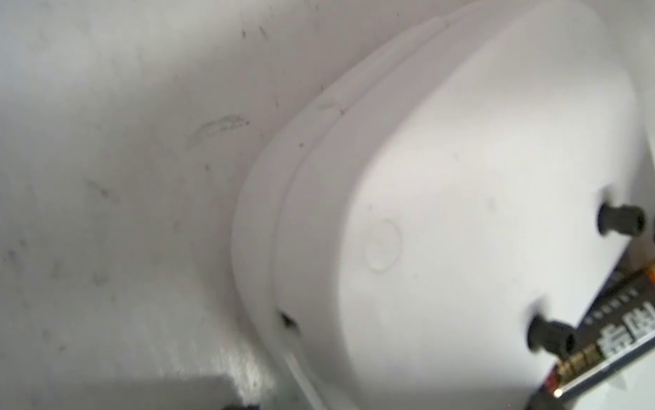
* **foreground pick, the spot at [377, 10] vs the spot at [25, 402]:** spot at [25, 402]
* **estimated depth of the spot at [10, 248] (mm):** 77
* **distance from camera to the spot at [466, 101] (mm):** 78
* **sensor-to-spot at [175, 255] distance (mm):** 91
